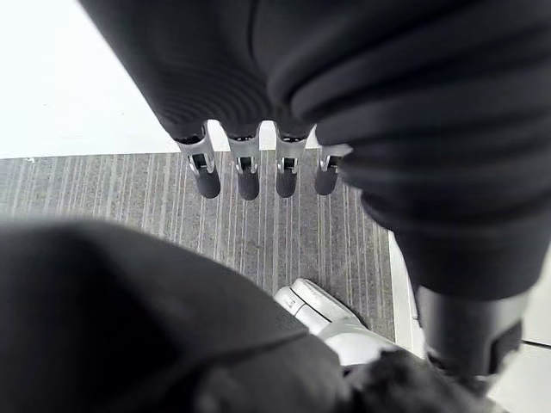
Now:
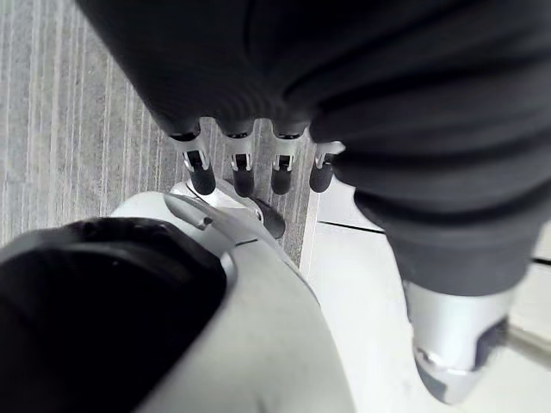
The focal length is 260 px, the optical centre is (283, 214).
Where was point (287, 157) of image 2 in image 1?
on the gripper
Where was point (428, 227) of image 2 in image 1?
on the gripper
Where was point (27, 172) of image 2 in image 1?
hidden
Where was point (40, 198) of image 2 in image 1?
hidden
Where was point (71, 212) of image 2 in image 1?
hidden
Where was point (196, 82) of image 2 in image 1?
on the gripper
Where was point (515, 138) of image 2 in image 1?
on the gripper
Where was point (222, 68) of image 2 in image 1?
on the gripper
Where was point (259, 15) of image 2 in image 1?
on the gripper
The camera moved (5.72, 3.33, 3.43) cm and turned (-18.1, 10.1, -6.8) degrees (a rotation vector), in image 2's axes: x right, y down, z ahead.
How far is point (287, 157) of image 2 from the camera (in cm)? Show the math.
In image 1: it moves with the camera, so can't triangulate
Depth ≈ 16.0 cm
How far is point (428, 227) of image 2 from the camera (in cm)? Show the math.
In image 1: it moves with the camera, so can't triangulate
Depth ≈ 6.4 cm
